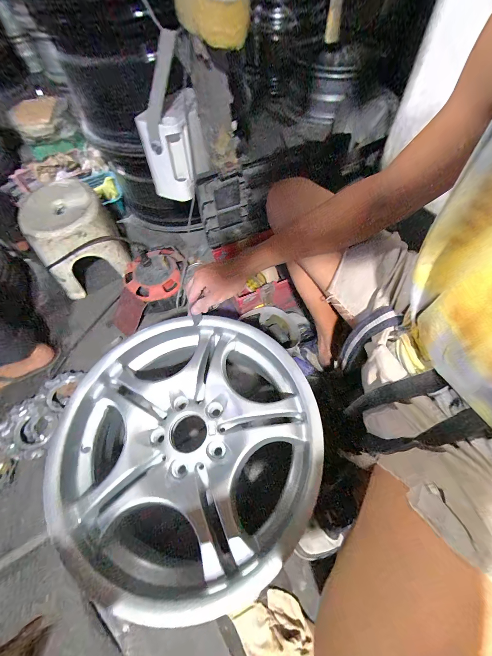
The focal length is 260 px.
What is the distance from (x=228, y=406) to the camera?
1.617 feet

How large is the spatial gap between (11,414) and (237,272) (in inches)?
25.89

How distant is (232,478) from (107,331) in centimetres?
58.5

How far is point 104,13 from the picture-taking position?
531 mm

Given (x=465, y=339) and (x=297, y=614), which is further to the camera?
(x=297, y=614)

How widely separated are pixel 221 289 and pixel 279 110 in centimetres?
65.5

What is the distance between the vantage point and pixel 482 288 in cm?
23.4

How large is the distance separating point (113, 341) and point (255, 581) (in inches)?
25.56

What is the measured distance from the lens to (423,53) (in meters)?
0.452

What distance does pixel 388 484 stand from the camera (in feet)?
1.112

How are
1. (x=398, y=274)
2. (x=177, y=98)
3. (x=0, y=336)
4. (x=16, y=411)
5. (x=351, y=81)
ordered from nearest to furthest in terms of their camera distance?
(x=398, y=274)
(x=177, y=98)
(x=16, y=411)
(x=0, y=336)
(x=351, y=81)

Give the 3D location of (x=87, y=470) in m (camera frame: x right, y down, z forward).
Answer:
(-0.289, 0.261, 0.474)

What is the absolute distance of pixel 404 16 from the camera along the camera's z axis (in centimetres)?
75.2

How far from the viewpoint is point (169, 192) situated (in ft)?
1.972

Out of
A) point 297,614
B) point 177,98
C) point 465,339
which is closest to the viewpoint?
point 465,339

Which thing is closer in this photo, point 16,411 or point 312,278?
point 312,278

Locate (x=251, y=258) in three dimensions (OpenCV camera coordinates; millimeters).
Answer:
(10, -117, 441)

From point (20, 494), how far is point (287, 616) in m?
0.612

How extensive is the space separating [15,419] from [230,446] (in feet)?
1.845

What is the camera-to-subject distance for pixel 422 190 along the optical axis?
33.7 centimetres

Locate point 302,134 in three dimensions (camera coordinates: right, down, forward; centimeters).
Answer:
(19.8, -67.2, 90.6)

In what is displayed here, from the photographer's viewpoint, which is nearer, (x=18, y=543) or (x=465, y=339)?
(x=465, y=339)

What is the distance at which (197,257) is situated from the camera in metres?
0.918
